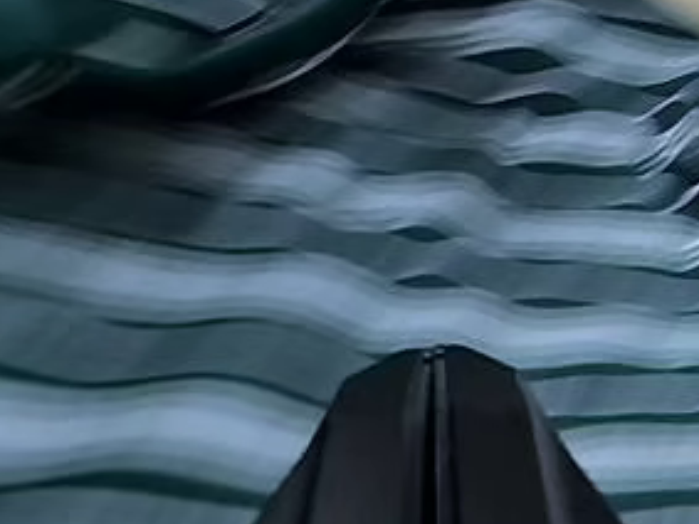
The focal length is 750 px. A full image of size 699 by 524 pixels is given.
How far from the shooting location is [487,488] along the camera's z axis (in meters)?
0.07

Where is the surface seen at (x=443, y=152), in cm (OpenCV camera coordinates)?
(2.6, -3.0, 20.7)

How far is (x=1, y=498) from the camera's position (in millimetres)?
134

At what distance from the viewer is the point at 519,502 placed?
0.06 meters

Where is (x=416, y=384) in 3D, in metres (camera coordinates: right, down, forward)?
(0.007, 0.013, 0.081)

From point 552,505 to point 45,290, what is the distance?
0.384 feet

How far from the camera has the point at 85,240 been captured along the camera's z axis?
15.9 cm

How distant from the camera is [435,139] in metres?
0.21

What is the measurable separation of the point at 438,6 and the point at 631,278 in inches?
4.08

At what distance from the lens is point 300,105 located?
199mm

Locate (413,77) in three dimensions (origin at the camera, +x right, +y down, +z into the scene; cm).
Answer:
(1.9, -5.3, 21.8)

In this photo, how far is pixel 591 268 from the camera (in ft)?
0.63

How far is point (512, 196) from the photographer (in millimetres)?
204

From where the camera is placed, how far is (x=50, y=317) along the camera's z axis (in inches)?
5.92

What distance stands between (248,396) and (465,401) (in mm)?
80
